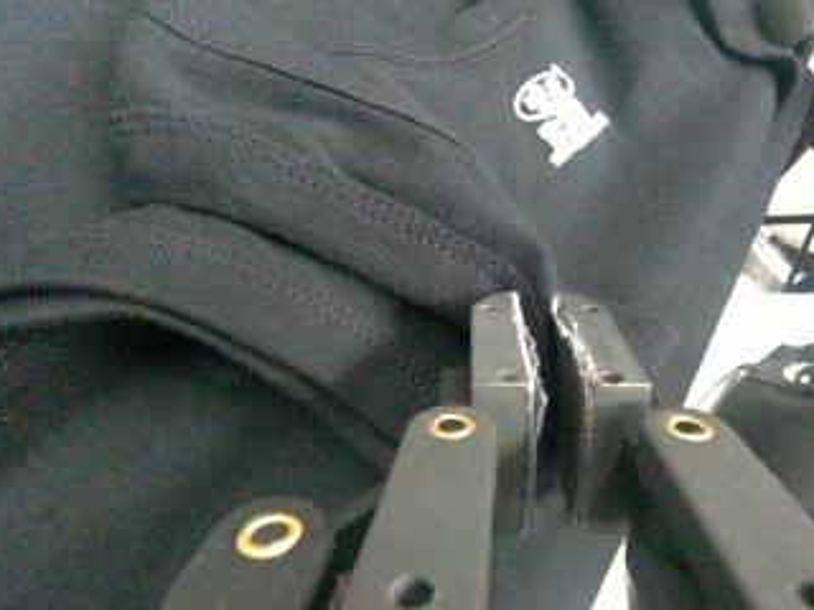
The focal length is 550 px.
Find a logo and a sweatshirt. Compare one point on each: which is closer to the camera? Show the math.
Logo: at (560, 113), depth ≈ 15.2 cm
Sweatshirt: at (263, 163), depth ≈ 8.8 cm
Compare the depths: 8.8 < 15.2
Closer to the camera: sweatshirt
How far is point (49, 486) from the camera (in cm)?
8.6
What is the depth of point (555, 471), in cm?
9.3
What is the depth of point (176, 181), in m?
0.087
